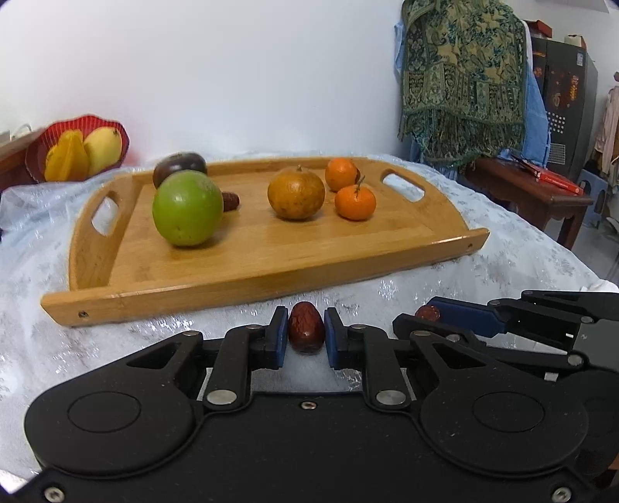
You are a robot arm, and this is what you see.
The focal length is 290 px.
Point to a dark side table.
<523, 189>

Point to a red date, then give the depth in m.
<305, 326>, 0.132m

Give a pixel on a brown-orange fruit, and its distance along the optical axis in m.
<296, 193>, 0.252m

